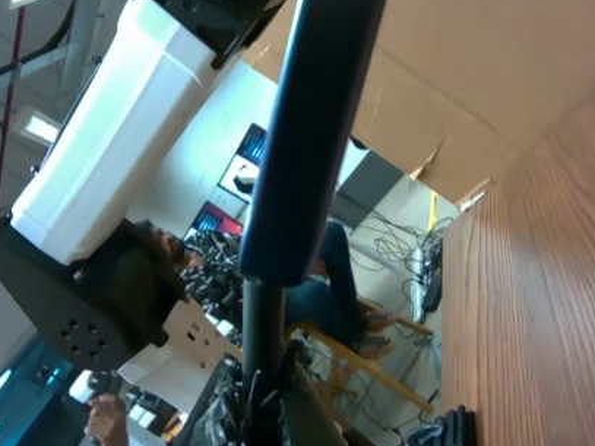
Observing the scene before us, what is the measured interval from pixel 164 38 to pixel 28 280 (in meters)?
0.188

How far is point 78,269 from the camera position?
12.64 inches

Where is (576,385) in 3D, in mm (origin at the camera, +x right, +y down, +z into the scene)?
(253, 147, 445)

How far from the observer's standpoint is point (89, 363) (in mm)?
334

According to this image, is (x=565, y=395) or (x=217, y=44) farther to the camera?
(x=565, y=395)

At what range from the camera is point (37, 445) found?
4.419 metres

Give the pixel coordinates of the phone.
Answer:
[313,108]

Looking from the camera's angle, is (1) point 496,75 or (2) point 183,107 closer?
(2) point 183,107

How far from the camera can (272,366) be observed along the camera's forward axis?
83 mm

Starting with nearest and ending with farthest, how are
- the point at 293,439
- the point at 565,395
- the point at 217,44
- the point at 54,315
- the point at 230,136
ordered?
the point at 293,439
the point at 217,44
the point at 54,315
the point at 565,395
the point at 230,136

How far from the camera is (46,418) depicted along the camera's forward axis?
455.5 cm

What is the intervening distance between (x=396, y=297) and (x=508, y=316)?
8.455ft

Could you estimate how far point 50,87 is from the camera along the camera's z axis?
142.97 inches

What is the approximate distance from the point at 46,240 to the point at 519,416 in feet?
1.509

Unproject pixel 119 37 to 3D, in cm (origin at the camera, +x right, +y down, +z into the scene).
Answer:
(-9.5, -9.9, 24.4)

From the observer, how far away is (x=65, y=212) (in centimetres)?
29.8

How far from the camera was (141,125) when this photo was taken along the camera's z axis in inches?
10.42

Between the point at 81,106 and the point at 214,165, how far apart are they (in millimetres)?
4242
